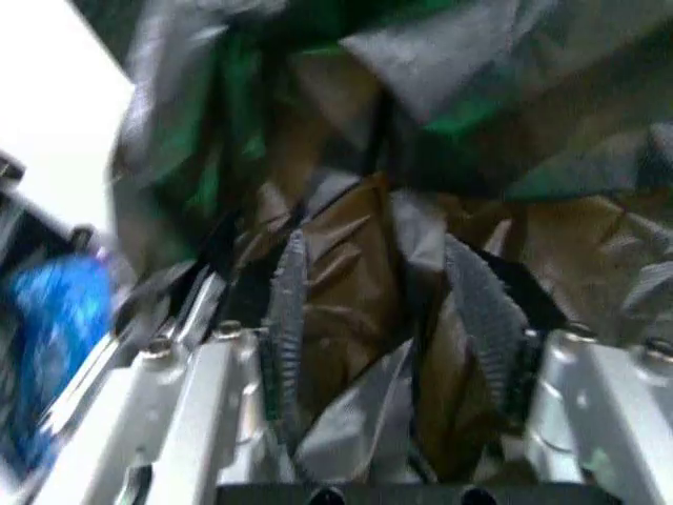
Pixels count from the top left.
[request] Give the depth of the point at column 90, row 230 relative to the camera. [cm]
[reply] Roughly 63.2 centimeters from the viewpoint.
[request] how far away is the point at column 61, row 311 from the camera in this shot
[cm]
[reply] Close to 53.7 centimeters.
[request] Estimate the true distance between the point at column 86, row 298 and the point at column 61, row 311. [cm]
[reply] 3.9 centimeters or so.
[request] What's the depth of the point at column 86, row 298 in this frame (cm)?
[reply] Somewhere near 54.4 centimeters.
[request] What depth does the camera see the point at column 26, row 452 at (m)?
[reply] 0.475 meters.
